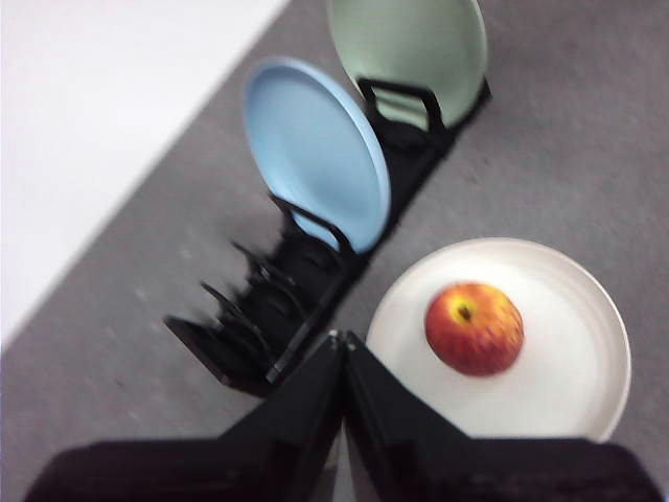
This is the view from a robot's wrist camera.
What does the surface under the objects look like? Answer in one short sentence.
The objects are on a plain, dark grey surface.
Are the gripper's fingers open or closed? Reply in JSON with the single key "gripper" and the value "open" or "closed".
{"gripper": "closed"}
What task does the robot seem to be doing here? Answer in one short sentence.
It seems to be handling dishes and a piece of fruit, though the exact step isn't clear.
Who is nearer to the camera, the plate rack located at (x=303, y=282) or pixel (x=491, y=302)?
pixel (x=491, y=302)
